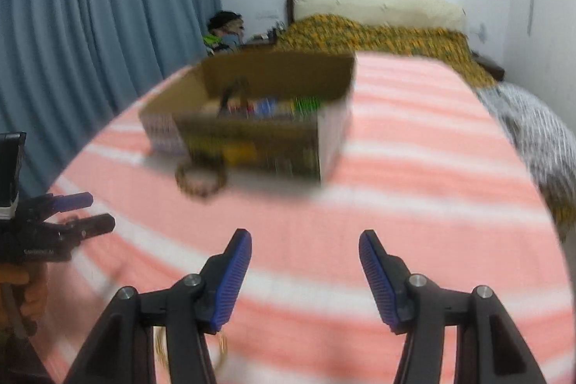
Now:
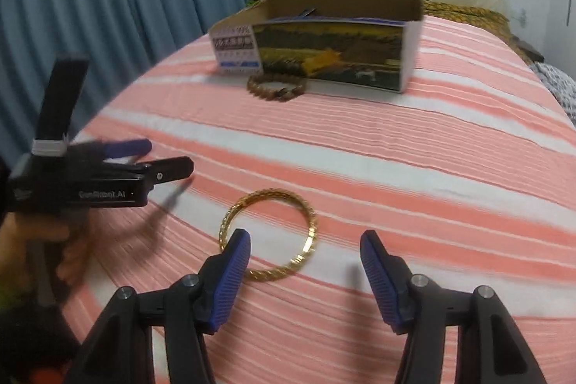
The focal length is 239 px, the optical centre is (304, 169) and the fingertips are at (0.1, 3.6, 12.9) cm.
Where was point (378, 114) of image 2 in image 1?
[291, 219]
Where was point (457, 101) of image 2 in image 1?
[386, 183]
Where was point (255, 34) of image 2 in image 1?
[178, 125]
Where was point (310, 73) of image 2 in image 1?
[232, 163]
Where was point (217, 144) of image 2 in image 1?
[152, 251]
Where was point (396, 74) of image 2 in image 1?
[313, 167]
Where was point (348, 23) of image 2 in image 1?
[259, 126]
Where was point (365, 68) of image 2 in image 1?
[283, 161]
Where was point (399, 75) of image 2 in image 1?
[318, 166]
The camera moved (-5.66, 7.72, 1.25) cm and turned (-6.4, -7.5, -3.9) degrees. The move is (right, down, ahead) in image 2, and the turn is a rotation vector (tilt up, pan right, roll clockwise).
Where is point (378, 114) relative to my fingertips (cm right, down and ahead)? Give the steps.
Same point in image 1: (291, 219)
Lens distortion: small
With the camera's turn undone = (291, 219) rotated by (6.4, 7.5, 3.9) degrees = (320, 192)
Shift in y = 192 − 114 = 78 px
Pixels from centre = 192 − 169 = 23 px
Depth = (focal length × move down − pixels from centre × move ahead) ÷ shift = (239 × 7.72 − 23 × 1.25) ÷ 78 = (1845.08 − 28.75) ÷ 78 = 1816.33 ÷ 78 = 23.3 cm
Right of the camera ≈ 7.6 cm
Down from the camera ≈ -5.7 cm
From the fingertips = (right, down, depth) − fingertips = (7.6, -5.7, 23.3) − (0.1, 3.6, 12.9) = (7.5, -9.3, 10.4) cm
Is that point where the fingertips would close? no
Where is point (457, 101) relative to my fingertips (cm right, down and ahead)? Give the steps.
Same point in image 1: (386, 183)
Lens distortion: too large to triangulate
Depth by eye ≈ 23.1 cm
Right of the camera ≈ 18.1 cm
Down from the camera ≈ -8.1 cm
From the fingertips = (right, down, depth) − fingertips = (18.1, -8.1, 23.1) − (0.1, 3.6, 12.9) = (18.0, -11.7, 10.2) cm
Is that point where the fingertips would close? no
